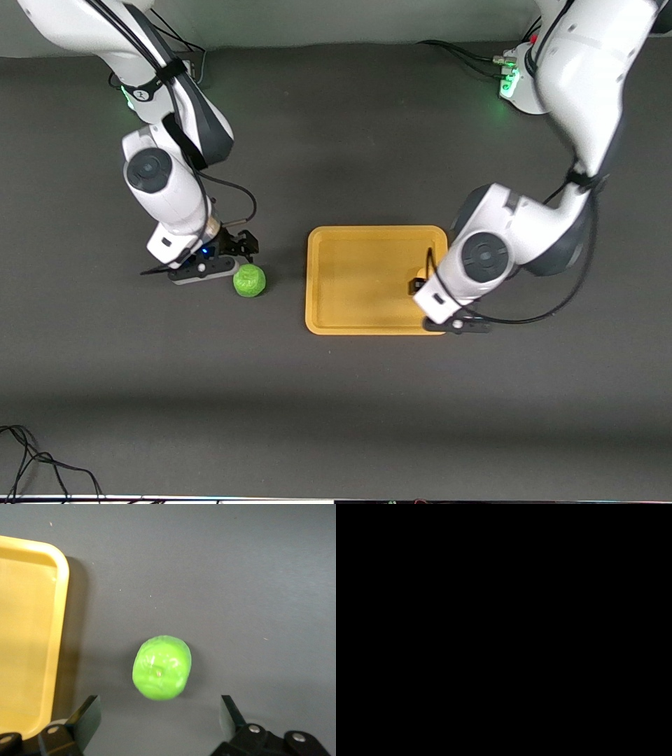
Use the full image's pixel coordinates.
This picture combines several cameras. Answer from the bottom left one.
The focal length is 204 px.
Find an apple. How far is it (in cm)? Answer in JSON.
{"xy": [161, 668], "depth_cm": 21.7}
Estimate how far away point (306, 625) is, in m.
0.268
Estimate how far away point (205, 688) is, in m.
0.282
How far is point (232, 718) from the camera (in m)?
0.117
